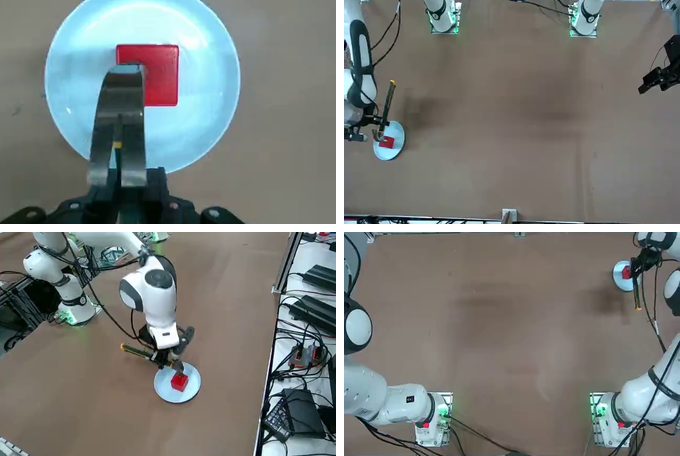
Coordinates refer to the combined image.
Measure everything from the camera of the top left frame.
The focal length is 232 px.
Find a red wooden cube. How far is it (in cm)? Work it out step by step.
Pixel: (160, 77)
Opposite edges: (147, 44), (147, 106)
Span in pixels = 106 - 44 = 62 px
True span ≈ 4.9 cm
Depth = focal length * true span / span in pixels = 232 * 4.9 / 62 = 18.3 cm
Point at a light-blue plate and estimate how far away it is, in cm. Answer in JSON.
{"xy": [208, 85], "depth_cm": 23.5}
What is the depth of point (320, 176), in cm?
26.7
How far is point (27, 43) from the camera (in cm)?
22.7
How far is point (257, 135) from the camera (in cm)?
25.4
